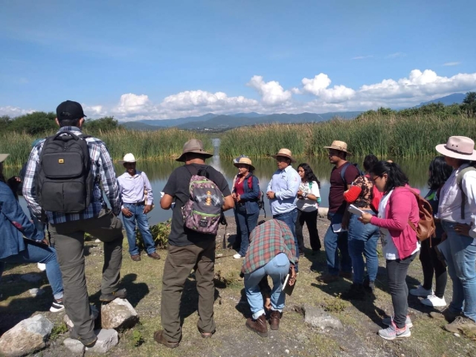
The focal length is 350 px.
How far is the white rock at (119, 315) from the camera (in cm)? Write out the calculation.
Edges: (100, 315), (138, 315)
True size ≈ 34.4 cm
Size in pixels = 138 - 100 = 38 px
Depth = focal length * true size / size in pixels = 350 * 34.4 / 38 = 316.8 cm
